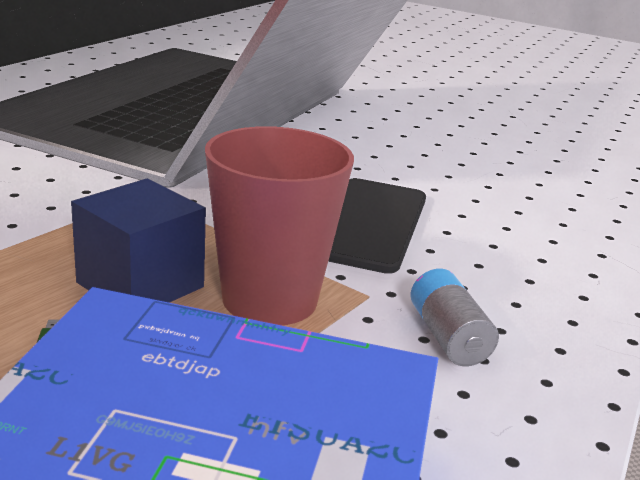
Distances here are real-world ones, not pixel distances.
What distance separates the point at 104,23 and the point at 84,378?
0.819 m

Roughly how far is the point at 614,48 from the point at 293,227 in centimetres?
106.4

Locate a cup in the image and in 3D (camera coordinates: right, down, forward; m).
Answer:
[275, 217], at (-0.025, -0.013, 0.436)

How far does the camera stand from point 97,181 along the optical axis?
652mm

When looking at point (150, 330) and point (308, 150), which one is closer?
point (150, 330)

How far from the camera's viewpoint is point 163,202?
48.9 cm

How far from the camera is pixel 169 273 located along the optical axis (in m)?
0.485

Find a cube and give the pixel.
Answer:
(139, 241)

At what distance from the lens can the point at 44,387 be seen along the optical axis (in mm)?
326

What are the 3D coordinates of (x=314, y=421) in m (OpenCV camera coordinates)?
(-0.002, 0.075, 0.322)

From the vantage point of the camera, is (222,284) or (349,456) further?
(222,284)

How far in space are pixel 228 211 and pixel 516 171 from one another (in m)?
0.402

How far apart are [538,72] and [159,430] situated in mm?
951

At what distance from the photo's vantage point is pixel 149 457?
0.295 metres

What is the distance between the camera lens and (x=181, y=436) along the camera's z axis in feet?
1.008

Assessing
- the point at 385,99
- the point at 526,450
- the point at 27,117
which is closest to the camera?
the point at 526,450

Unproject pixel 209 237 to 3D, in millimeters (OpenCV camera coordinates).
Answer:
(-82, -2, 578)

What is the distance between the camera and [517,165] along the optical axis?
2.543 ft

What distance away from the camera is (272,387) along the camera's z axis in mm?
339
